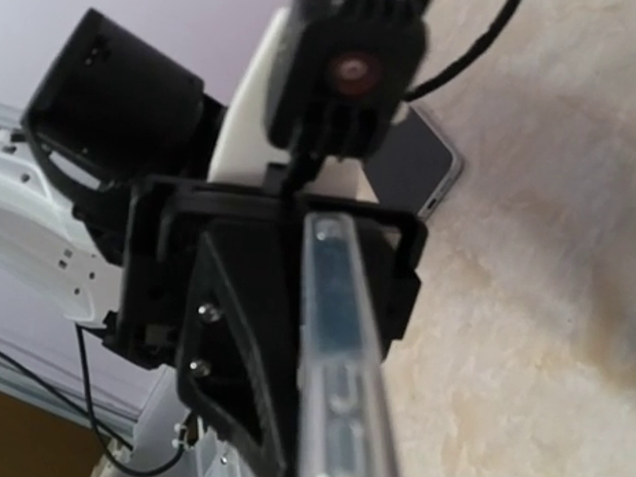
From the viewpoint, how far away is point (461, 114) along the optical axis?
496 mm

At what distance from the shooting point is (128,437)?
0.92 m

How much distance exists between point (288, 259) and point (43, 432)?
1.66 m

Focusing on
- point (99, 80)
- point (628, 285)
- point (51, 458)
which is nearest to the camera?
point (99, 80)

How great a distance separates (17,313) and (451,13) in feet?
2.08

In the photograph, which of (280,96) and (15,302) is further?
(15,302)

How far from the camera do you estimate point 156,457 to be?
0.77 meters

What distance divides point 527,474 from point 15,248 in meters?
0.42

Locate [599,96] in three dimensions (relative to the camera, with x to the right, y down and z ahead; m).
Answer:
(0.152, -0.077, 0.358)

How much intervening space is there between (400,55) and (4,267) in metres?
0.46

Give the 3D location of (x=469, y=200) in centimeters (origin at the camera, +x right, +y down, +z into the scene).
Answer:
(9.5, -2.4, 43.3)

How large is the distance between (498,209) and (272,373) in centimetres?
26.1

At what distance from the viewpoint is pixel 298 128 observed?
0.20 m

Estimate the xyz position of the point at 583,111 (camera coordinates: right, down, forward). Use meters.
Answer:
(0.145, -0.069, 0.365)

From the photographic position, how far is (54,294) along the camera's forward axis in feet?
1.85

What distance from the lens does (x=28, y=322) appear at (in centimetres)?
85.8

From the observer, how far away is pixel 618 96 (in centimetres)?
34.2

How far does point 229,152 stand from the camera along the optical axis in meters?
0.24

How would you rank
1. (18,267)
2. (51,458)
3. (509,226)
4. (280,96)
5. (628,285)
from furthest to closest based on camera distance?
(51,458), (18,267), (509,226), (628,285), (280,96)

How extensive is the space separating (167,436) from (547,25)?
0.59m

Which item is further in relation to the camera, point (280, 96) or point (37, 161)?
point (37, 161)

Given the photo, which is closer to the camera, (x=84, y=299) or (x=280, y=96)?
(x=280, y=96)

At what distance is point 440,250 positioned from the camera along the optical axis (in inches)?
17.19
